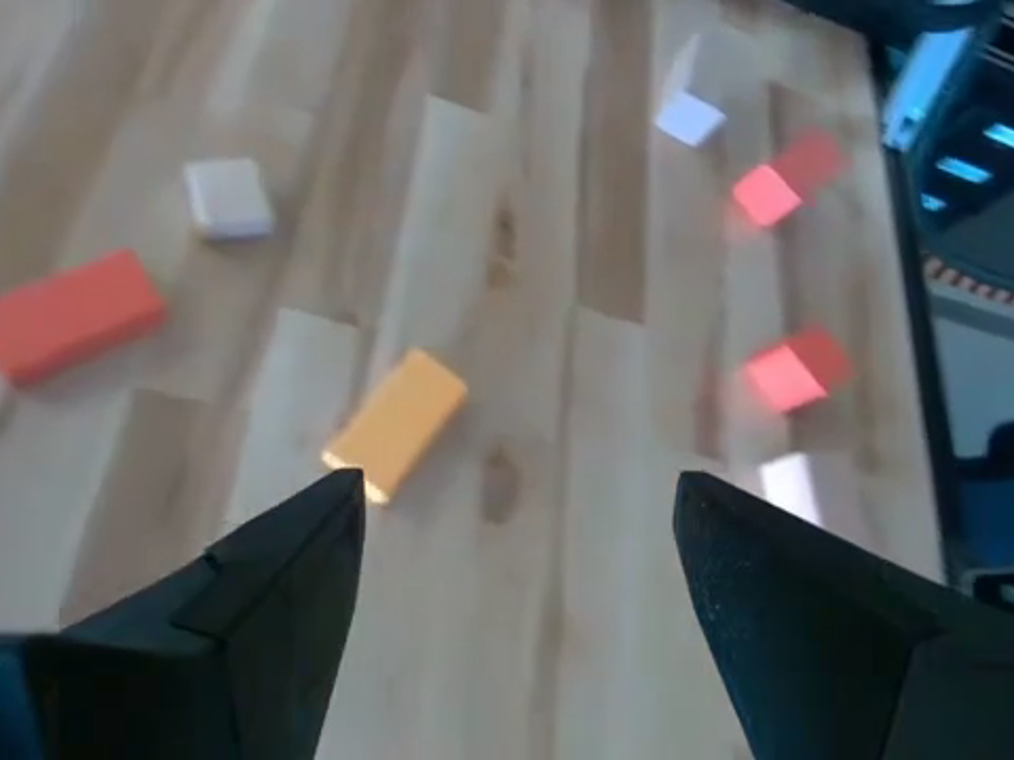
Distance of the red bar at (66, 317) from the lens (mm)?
250
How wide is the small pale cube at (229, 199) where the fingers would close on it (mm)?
32
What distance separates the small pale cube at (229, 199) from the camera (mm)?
287
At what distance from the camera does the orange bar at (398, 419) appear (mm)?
276
